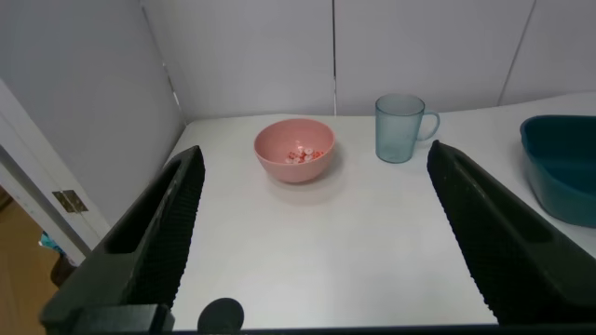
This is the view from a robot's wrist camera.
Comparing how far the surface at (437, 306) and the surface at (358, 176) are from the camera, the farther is the surface at (358, 176).
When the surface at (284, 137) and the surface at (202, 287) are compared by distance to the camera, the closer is the surface at (202, 287).
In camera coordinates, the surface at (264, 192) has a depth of 550 millimetres.
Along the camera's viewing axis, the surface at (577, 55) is 649 millimetres out.
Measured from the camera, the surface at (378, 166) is 572 millimetres away.
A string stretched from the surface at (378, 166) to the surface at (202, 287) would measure 369 millimetres.
